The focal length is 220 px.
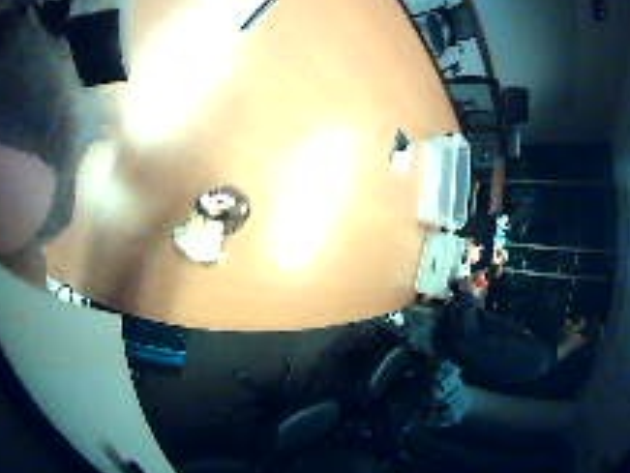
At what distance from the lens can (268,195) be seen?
493mm

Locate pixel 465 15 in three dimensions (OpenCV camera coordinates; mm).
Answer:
(1664, -2340, 1166)

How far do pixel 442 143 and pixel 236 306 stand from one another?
1057mm

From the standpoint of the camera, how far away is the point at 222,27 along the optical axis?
0.298 meters

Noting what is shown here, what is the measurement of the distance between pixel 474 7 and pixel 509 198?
3484 millimetres

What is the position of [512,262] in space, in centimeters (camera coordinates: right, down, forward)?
(356.0, 78.2, 313.3)

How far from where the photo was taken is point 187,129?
34.7cm

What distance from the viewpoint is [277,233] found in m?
0.534

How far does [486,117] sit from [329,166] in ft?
12.212

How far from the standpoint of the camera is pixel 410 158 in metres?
0.856

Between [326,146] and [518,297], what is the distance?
13.520ft

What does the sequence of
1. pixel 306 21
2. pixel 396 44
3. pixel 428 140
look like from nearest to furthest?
pixel 306 21
pixel 396 44
pixel 428 140

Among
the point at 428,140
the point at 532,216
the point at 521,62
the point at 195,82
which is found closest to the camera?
the point at 195,82

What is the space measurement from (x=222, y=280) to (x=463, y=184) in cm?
118.2

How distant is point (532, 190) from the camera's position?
2.787m

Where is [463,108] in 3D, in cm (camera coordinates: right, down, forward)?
(203.3, -163.7, 216.5)

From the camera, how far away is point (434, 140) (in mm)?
905

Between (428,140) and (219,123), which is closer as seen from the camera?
(219,123)

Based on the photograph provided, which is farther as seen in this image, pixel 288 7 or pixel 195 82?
pixel 288 7

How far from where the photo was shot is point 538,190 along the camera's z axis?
2.697m

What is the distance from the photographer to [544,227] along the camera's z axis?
2650 mm

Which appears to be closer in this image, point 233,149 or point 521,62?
point 233,149

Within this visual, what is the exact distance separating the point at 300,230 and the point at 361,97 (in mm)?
469
